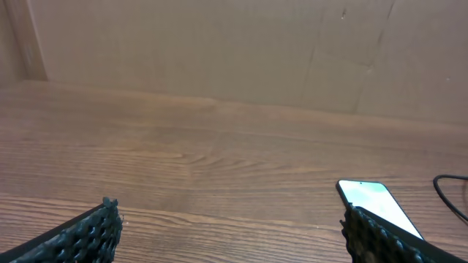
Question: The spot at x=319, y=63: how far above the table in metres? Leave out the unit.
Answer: 0.117

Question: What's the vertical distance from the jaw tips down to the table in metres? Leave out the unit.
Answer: 0.169

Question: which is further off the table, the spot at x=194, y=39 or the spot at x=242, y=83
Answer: spot at x=194, y=39

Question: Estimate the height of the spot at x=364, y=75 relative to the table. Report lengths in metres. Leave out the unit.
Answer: 0.098

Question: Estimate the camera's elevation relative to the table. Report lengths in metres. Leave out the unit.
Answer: 0.246

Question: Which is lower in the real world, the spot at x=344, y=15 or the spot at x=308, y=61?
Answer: spot at x=308, y=61

